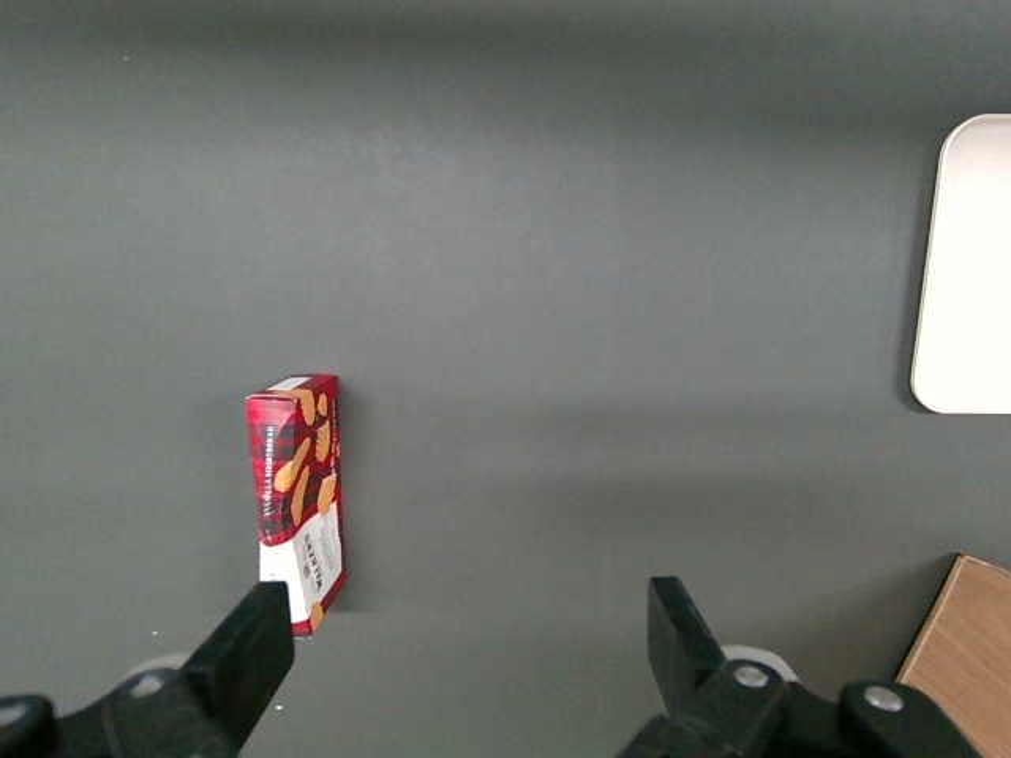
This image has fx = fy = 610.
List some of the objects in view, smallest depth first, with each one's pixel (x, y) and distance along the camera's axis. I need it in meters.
red cookie box: [293, 424], 0.456 m
brown wooden block: [961, 656], 0.537 m
white tray: [962, 356], 0.546 m

